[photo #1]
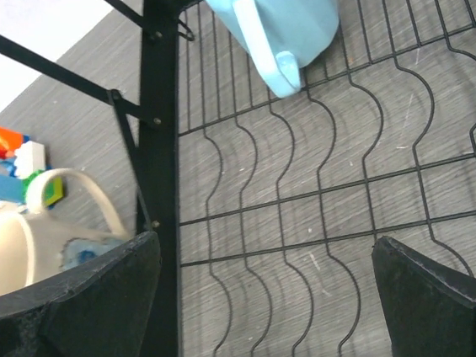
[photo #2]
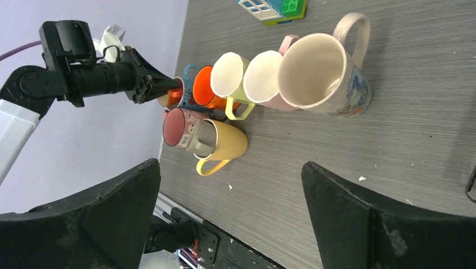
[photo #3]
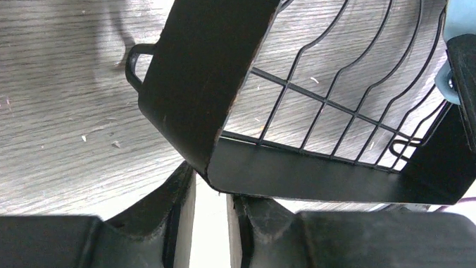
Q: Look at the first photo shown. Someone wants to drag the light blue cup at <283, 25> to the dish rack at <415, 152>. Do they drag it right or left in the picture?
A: right
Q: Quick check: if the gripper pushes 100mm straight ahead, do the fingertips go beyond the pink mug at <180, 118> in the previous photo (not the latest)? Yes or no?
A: no
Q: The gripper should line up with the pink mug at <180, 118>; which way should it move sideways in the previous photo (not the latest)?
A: left
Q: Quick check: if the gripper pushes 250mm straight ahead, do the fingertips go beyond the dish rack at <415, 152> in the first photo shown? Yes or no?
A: yes
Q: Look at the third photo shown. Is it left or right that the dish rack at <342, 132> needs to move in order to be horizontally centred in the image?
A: left
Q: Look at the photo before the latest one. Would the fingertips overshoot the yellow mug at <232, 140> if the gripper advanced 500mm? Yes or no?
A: yes
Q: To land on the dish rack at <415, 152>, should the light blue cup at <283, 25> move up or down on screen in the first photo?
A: down
